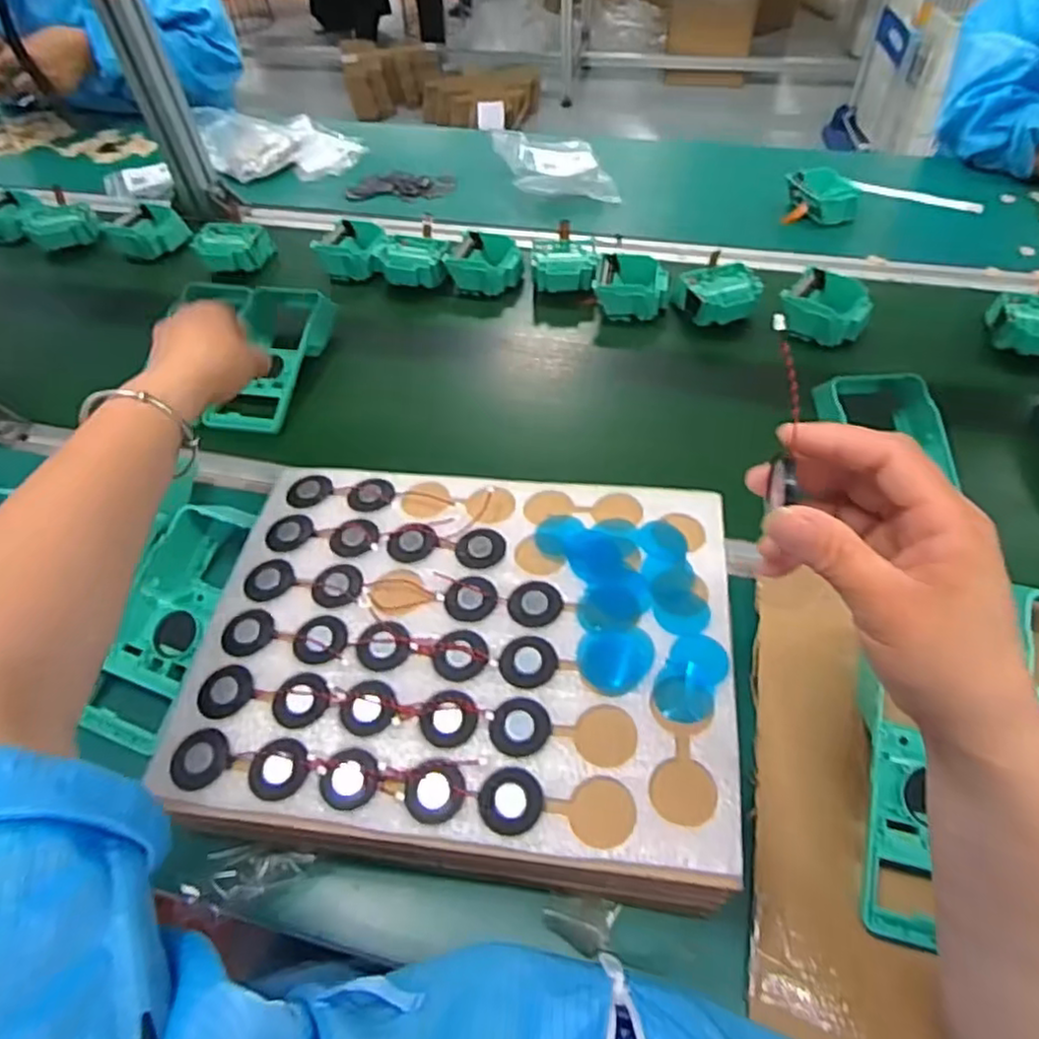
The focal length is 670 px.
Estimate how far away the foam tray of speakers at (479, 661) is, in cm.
42.0
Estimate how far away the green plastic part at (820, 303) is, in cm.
69.3
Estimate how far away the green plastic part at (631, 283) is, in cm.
76.0
